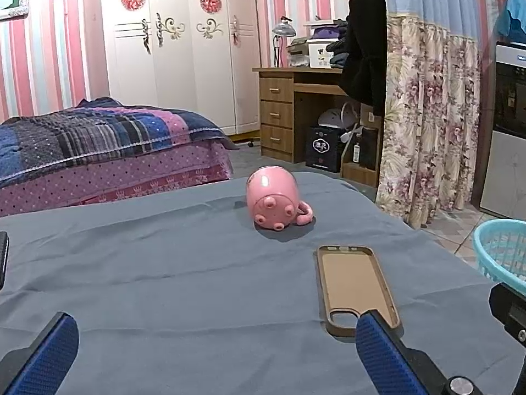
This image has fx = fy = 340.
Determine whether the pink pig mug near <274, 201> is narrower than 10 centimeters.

Yep

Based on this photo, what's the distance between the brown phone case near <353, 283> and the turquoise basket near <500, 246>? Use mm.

roughly 360 millimeters

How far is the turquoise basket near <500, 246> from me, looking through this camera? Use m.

0.438 meters from the camera.

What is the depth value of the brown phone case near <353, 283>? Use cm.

That's 34.8 centimeters.

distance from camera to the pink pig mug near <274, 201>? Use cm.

About 45.0 centimeters from the camera.

